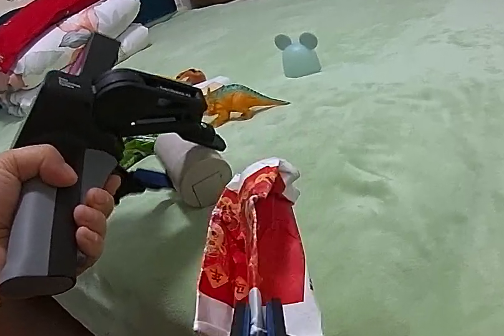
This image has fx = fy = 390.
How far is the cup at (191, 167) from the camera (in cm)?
32.7
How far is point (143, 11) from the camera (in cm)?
200.6
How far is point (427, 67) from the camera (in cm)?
46.7
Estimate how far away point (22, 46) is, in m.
1.11
